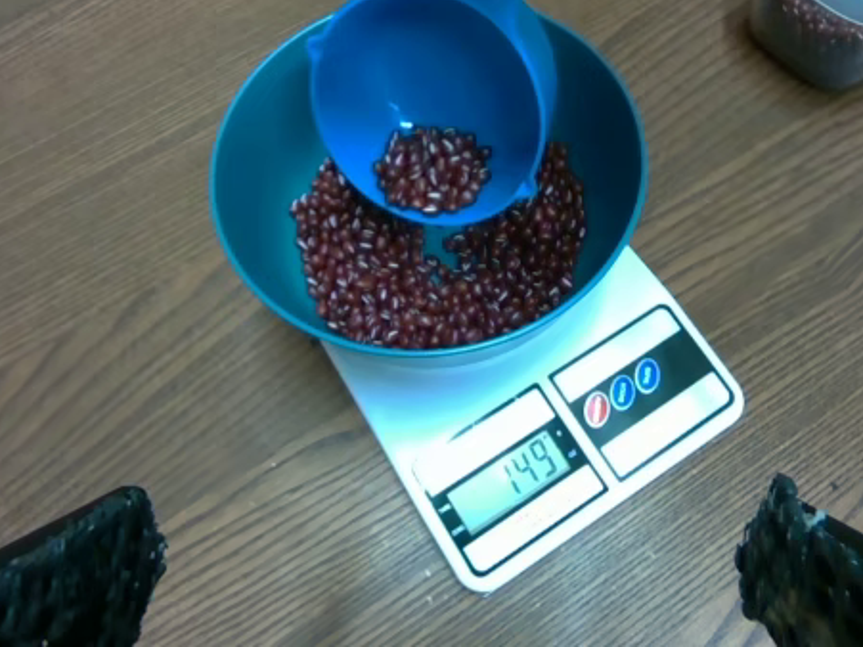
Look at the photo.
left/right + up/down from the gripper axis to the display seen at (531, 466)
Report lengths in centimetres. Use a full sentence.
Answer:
Move the gripper 3.0 cm to the right and 11.1 cm down.
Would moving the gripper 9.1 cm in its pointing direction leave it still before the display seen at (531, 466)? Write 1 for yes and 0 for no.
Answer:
1
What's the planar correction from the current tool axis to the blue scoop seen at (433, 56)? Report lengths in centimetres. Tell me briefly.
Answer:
Shift 0.9 cm to the left and 5.5 cm up.
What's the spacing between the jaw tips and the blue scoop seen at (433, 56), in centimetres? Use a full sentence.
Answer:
The distance separating the blue scoop seen at (433, 56) from the fingertips is 15.9 cm.
